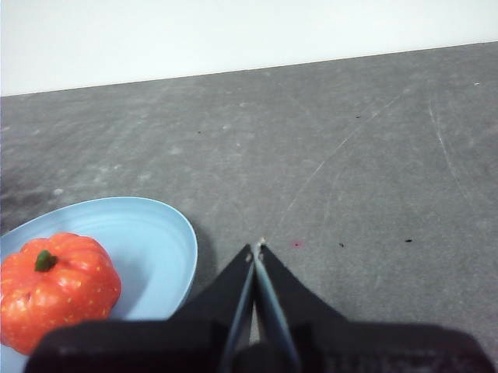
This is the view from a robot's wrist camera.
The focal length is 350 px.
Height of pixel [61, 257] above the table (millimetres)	58
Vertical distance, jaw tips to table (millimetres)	114
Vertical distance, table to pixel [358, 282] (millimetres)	0
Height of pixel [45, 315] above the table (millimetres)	49
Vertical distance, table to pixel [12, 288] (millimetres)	58
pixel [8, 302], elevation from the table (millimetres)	56
